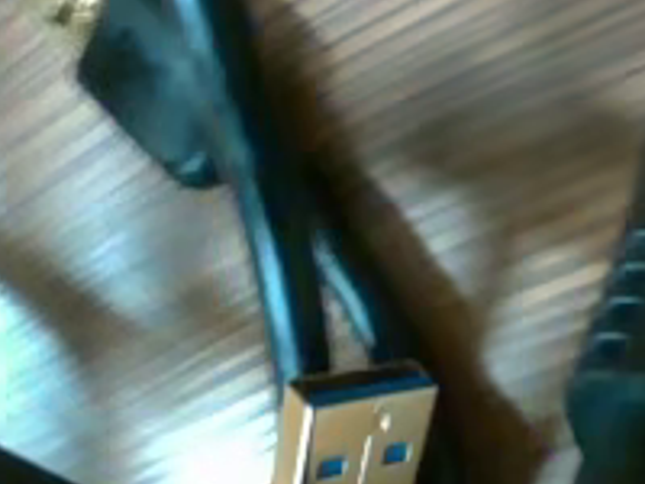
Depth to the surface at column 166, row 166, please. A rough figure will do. The camera is 11 cm from the surface at column 166, row 166.
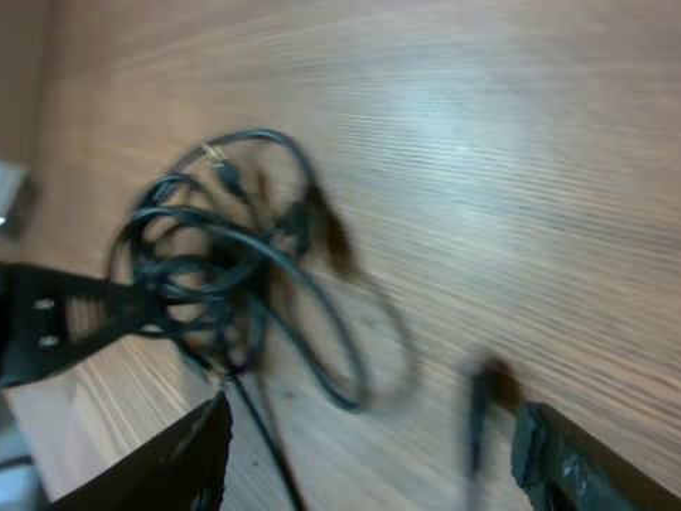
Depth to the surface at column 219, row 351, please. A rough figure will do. The camera is 31 cm from the surface at column 219, row 351.
